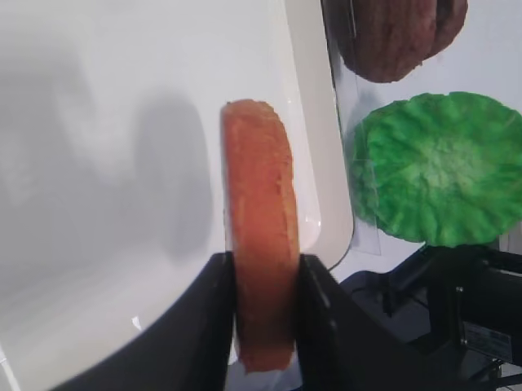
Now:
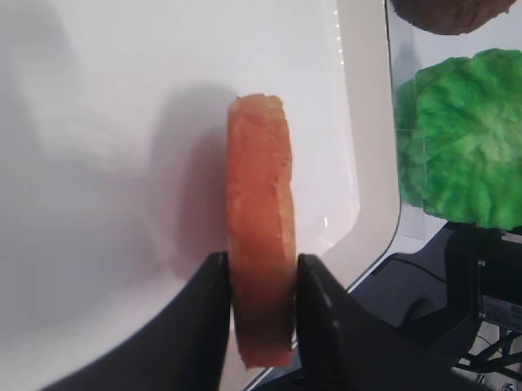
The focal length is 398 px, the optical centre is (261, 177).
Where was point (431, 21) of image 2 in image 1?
[367, 72]
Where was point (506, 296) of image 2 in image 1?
[484, 322]
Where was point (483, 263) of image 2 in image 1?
[461, 289]
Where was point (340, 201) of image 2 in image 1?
[302, 218]
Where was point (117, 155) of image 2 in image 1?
[107, 168]
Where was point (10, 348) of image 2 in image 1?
[19, 303]
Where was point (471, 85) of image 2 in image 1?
[411, 122]
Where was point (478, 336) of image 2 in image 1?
[463, 364]
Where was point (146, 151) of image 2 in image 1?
[129, 166]
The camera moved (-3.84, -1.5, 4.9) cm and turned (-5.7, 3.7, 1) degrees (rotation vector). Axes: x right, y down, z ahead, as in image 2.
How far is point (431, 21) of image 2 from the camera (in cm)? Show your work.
Same point in image 1: (367, 72)
Lens distortion: small
Corrected for the turn = (367, 72) rotated by (5.7, -3.7, -1) degrees = (341, 29)
Disparity in x = 341 - 431 = -90 px
Pixels from centre = 341 - 261 = 80 px
Depth = (focal length * move right - pixels from centre * move ahead) / disparity = (398 * (-3.84) - 80 * 4.9) / (-90) = (-1528.32 - 392) / (-90) = -1920.32 / (-90) = 21.3 cm
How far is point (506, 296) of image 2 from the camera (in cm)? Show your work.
Same point in image 1: (484, 322)
Lens distortion: small
Corrected for the turn = (484, 322) rotated by (5.7, -3.7, -1) degrees = (447, 271)
Disparity in x = 447 - 506 = -59 px
Pixels from centre = 447 - 261 = 186 px
Depth = (focal length * move right - pixels from centre * move ahead) / disparity = (398 * (-3.84) - 186 * 4.9) / (-59) = (-1528.32 - 911.4) / (-59) = -2439.72 / (-59) = 41.4 cm
